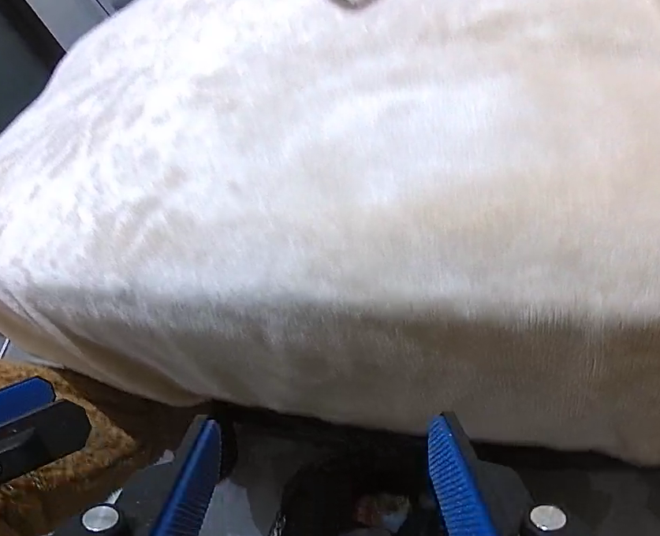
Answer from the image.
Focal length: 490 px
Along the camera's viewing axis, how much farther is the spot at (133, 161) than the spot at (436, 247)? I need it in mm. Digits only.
97

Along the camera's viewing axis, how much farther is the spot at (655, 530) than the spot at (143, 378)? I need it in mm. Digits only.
58

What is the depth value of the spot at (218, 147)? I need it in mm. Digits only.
240

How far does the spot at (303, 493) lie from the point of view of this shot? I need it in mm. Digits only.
454

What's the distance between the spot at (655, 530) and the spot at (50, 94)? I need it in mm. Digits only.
850

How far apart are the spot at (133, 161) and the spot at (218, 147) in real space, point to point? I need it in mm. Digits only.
65

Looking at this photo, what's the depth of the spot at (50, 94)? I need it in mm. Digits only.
463

